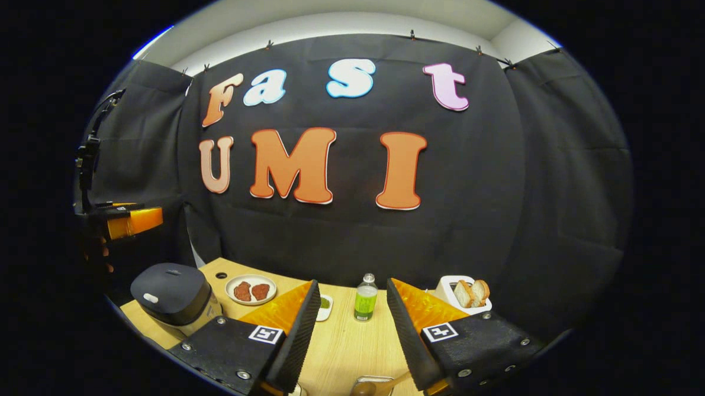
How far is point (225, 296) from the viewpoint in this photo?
1.603 feet

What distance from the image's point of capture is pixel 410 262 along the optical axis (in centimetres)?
67.7

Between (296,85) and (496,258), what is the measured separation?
1196 mm

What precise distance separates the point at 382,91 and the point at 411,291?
2.374 ft

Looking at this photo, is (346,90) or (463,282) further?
(346,90)

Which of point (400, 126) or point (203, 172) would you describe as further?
point (203, 172)

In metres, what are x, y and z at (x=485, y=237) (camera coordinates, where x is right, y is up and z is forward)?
(0.544, -0.182, 0.623)

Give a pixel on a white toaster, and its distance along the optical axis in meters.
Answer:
(446, 289), 0.433 meters

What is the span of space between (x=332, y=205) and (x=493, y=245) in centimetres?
70.0

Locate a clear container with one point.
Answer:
(356, 395)

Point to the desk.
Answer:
[349, 341]

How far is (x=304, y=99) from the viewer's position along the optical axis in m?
0.63

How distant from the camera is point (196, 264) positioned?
954 mm

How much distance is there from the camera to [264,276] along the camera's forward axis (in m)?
0.69

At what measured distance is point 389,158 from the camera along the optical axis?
63.2 centimetres

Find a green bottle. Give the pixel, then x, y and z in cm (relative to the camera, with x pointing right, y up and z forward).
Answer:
(363, 300), at (3.2, -31.6, 44.7)

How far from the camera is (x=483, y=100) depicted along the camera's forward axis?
0.57 m

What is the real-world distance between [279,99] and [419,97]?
1.814ft

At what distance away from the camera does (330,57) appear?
1.947 feet

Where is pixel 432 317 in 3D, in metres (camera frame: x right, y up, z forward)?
(0.045, -0.076, 0.080)
